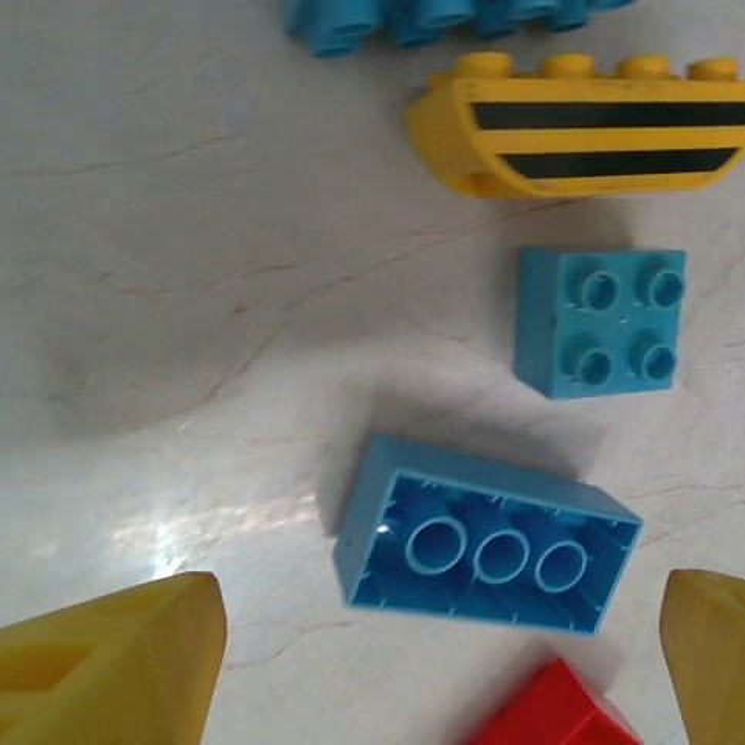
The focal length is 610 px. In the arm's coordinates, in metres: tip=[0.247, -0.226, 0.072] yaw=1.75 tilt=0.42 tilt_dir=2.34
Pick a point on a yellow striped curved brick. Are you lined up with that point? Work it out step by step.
Yellow striped curved brick: at (561, 131)
Going straight down, the gripper lands at: (381, 510)
Offset right in the picture ≈ 0.028 m
Offset up in the picture ≈ 0.072 m
Picture right, in the arm's axes = (cos(yaw), sin(yaw)) = (cos(1.75), sin(1.75)) = (-0.178, 0.984)
Picture up, in the arm's axes = (-sin(yaw), cos(yaw)) = (-0.984, -0.178)
Move = offset right × picture right + offset up × picture up = 0.028 × (-0.178, 0.984) + 0.072 × (-0.984, -0.178) = (-0.076, 0.015) m
Target = tip + move = (0.247, -0.226) + (-0.076, 0.015) = (0.171, -0.211) m
Distance to move = √((-0.076)² + 0.015²) = 0.077 m
Lined up (within 0.02 m)? 0.077 ≥ 0.02, so no
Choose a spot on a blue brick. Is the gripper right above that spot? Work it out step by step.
Blue brick: at (453, 534)
Going straight down, the gripper lands at: (381, 510)
Offset right in the picture ≈ 0.015 m
Offset up in the picture ≈ -0.007 m
Picture right, in the arm's axes = (cos(yaw), sin(yaw)) = (cos(1.75), sin(1.75)) = (-0.178, 0.984)
Picture up, in the arm's axes = (-sin(yaw), cos(yaw)) = (-0.984, -0.178)
Move = offset right × picture right + offset up × picture up = 0.015 × (-0.178, 0.984) + (-0.007) × (-0.984, -0.178) = (0.004, 0.016) m
Target = tip + move = (0.247, -0.226) + (0.004, 0.016) = (0.251, -0.210) m
Distance to move = √(0.004² + 0.016²) = 0.016 m
Lined up (within 0.02 m)? 0.016 < 0.02, so yes
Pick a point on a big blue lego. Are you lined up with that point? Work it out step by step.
Big blue lego: at (332, 27)
Going straight down, the gripper lands at: (381, 510)
Offset right in the picture ≈ -0.008 m
Offset up in the picture ≈ 0.087 m
Picture right, in the arm's axes = (cos(yaw), sin(yaw)) = (cos(1.75), sin(1.75)) = (-0.178, 0.984)
Picture up, in the arm's axes = (-sin(yaw), cos(yaw)) = (-0.984, -0.178)
Move = offset right × picture right + offset up × picture up = -0.008 × (-0.178, 0.984) + 0.087 × (-0.984, -0.178) = (-0.084, -0.023) m
Target = tip + move = (0.247, -0.226) + (-0.084, -0.023) = (0.163, -0.249) m
Distance to move = √((-0.084)² + (-0.023)²) = 0.087 m
Lined up (within 0.02 m)? 0.087 ≥ 0.02, so no
